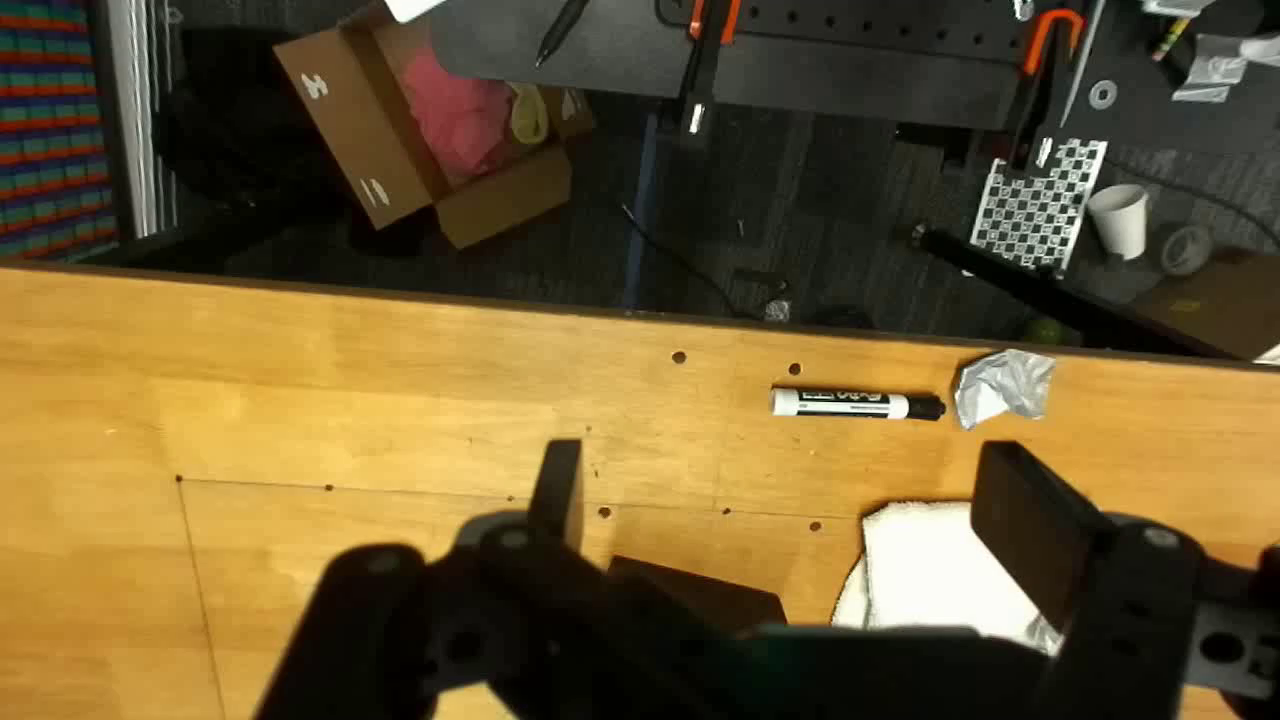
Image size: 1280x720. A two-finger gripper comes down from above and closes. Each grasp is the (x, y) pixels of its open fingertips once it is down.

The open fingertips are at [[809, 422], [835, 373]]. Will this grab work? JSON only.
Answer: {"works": true}

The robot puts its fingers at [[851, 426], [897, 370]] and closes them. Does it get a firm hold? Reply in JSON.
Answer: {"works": true}

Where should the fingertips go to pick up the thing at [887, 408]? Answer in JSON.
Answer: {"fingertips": [[851, 422], [860, 376]]}

